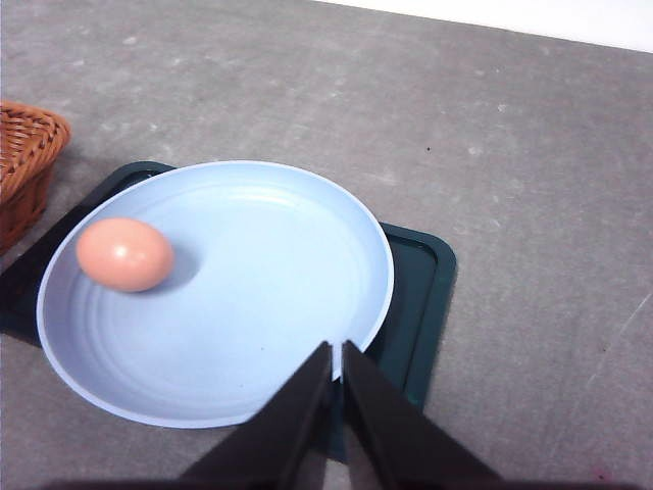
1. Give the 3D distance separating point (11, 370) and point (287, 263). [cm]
16.5
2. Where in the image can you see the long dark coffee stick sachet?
Not in the image.
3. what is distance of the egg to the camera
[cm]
25.8
